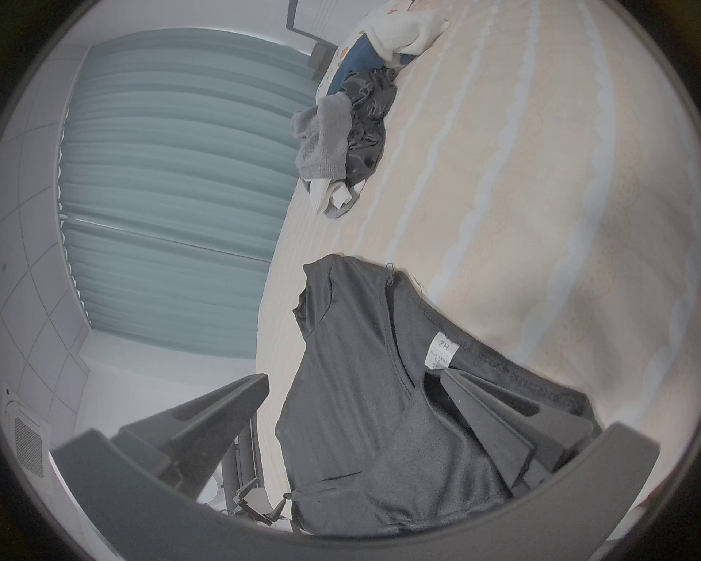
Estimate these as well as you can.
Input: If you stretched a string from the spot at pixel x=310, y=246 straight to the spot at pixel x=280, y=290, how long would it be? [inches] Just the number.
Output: 14.4
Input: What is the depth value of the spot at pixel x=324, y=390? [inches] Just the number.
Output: 10.8
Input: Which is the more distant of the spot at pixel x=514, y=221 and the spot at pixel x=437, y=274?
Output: spot at pixel x=437, y=274
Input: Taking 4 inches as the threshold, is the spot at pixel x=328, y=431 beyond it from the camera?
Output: yes
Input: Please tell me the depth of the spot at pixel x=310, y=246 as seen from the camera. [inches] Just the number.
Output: 19.1
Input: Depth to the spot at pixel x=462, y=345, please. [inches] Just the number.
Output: 4.6
